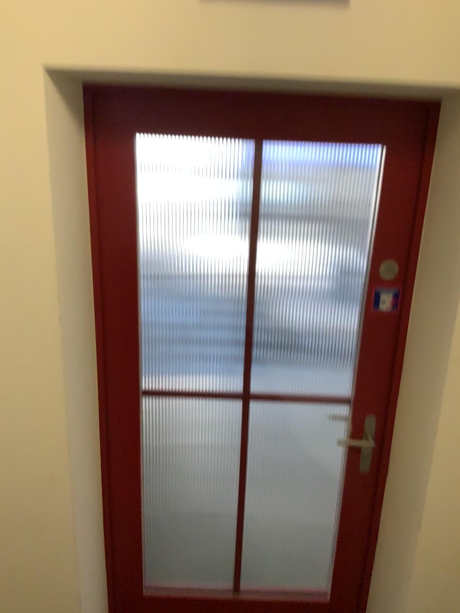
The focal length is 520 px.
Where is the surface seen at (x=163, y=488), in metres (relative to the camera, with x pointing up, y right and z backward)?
(-1.09, -0.40, -3.05)

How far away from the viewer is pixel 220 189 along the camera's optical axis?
1628 millimetres

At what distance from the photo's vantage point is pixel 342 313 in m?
2.94

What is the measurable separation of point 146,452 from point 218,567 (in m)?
1.02

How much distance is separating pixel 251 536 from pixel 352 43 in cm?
234

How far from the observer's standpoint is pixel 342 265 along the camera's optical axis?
2.59 metres

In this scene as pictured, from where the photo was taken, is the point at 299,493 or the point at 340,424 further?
the point at 299,493

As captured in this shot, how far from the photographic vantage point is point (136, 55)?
3.79ft

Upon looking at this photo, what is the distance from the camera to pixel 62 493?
4.96ft

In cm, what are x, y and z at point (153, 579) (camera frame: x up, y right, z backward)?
(-130, -37, -244)

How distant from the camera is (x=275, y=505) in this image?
2.82 m

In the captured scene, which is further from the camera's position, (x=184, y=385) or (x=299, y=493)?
(x=299, y=493)

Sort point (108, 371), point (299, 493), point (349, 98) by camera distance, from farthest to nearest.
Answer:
point (299, 493)
point (108, 371)
point (349, 98)

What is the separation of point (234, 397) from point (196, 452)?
5.07 ft

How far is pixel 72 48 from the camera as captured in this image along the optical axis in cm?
115

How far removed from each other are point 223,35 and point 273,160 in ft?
1.65

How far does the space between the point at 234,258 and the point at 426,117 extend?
0.71m

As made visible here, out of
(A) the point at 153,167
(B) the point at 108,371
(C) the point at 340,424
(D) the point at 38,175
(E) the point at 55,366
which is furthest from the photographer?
(C) the point at 340,424

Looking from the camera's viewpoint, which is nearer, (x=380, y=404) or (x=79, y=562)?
(x=79, y=562)

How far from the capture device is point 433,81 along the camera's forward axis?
119 cm

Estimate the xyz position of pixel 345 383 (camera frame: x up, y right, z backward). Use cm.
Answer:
(-44, 64, -291)

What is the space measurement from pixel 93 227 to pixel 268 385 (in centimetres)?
153

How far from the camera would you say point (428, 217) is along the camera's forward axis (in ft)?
4.95
